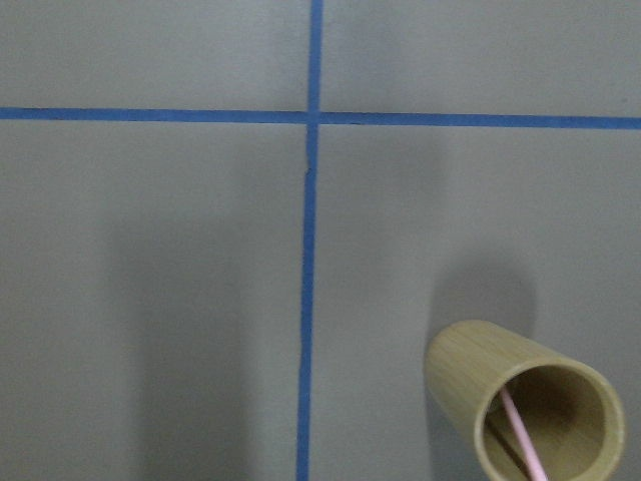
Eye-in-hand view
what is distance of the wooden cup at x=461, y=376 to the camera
11.6 inches

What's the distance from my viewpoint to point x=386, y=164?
15.0 inches

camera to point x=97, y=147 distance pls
14.8 inches

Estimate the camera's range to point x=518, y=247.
14.9 inches

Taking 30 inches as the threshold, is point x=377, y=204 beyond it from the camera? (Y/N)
N

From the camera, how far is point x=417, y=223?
14.9 inches

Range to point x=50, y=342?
14.6 inches

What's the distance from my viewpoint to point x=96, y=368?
14.6 inches

